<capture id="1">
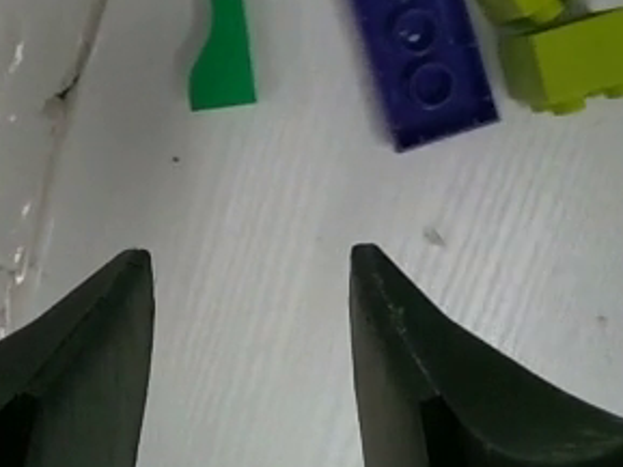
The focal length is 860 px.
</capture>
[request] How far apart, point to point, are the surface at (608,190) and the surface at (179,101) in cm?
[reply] 13.4
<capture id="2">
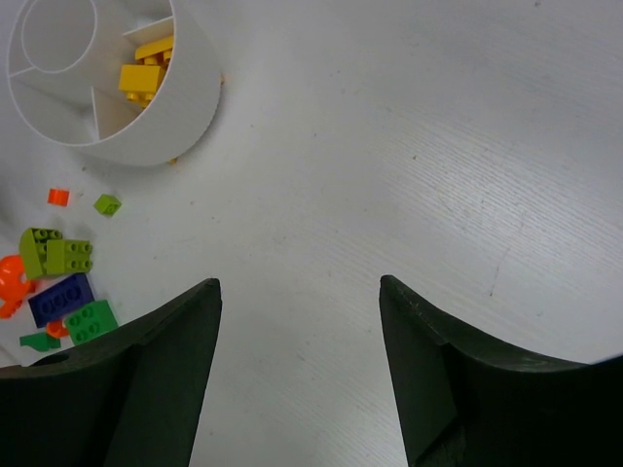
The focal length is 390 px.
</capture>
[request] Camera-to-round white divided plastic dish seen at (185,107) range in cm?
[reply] 29.6
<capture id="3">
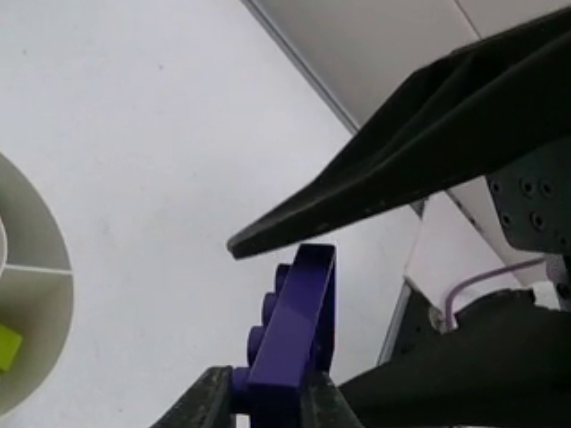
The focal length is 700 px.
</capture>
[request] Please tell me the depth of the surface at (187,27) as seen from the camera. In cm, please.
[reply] 64.5
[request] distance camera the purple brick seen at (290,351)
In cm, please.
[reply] 13.4
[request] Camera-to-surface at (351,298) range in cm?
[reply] 62.9
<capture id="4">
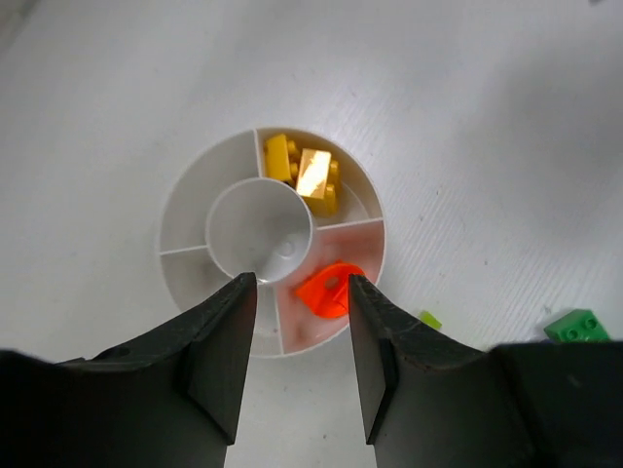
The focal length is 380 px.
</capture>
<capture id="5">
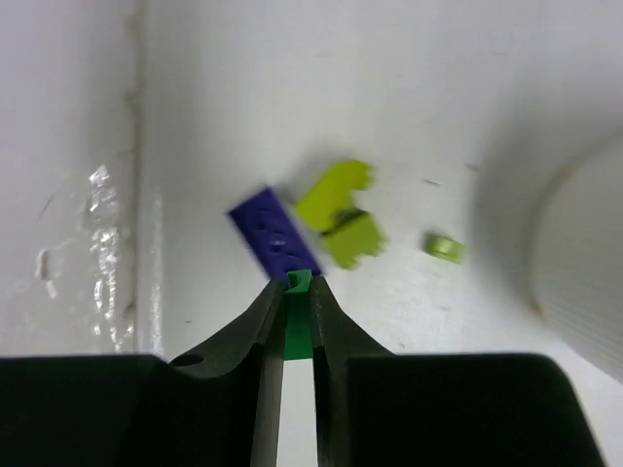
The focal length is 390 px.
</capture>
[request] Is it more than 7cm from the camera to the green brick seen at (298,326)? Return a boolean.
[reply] True
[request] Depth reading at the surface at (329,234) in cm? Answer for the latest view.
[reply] 21.3
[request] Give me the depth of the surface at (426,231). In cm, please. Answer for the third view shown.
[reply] 78.4
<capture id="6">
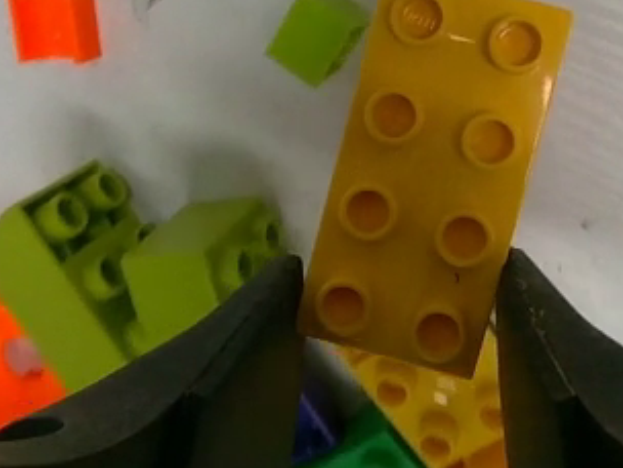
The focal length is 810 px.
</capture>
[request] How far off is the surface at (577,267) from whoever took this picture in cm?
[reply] 17.7
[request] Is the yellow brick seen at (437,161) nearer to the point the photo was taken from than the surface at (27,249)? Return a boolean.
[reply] True
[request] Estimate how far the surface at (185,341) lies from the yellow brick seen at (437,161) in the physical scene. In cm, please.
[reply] 5.0
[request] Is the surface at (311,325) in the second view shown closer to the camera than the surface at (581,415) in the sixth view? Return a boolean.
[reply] False
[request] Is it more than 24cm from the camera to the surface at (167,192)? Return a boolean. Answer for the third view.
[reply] True
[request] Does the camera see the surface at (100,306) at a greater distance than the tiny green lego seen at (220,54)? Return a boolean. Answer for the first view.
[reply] False
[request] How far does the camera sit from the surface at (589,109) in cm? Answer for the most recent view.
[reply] 16.2
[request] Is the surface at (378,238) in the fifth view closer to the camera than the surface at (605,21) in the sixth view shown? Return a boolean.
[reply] False
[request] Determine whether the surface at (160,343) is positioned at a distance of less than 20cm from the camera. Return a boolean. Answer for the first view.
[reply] False
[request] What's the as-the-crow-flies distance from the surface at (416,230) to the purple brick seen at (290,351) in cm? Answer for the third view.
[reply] 65.5
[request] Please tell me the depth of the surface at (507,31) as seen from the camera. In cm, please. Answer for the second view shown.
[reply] 30.5
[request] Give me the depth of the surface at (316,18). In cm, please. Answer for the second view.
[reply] 34.2
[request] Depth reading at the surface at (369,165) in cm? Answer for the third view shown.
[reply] 17.0
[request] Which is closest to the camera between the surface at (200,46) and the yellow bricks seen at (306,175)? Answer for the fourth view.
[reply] yellow bricks seen at (306,175)
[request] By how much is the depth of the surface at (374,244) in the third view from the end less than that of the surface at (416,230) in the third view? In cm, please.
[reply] 52.6
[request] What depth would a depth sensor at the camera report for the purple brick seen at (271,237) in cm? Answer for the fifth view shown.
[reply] 23.1
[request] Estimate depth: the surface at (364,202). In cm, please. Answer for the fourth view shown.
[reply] 26.4
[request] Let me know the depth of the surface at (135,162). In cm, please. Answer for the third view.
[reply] 51.9
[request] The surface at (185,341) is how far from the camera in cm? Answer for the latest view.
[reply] 10.5
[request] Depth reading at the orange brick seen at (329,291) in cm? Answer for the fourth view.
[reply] 27.1
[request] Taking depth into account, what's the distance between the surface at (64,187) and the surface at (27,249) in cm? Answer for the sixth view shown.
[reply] 1.8
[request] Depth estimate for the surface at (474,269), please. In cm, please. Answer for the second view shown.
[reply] 30.1
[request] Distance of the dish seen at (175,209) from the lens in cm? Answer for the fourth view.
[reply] 25.3
